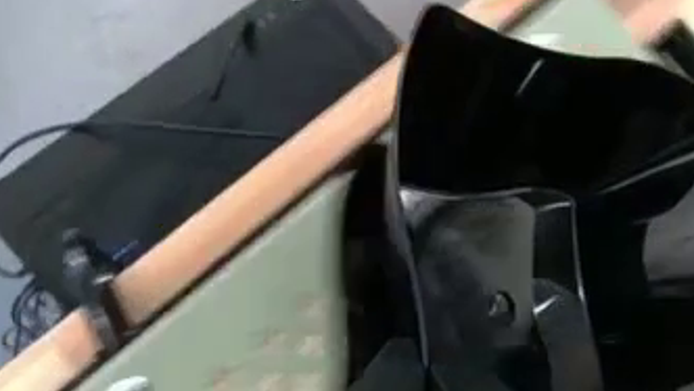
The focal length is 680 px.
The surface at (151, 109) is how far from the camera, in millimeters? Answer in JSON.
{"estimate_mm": 718}

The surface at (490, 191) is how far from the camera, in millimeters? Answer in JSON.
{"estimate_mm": 168}

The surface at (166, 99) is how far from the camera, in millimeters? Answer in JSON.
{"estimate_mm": 723}

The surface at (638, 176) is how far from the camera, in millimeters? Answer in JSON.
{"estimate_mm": 163}

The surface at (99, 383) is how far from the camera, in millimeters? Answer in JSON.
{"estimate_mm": 180}

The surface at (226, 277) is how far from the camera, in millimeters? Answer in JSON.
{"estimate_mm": 192}

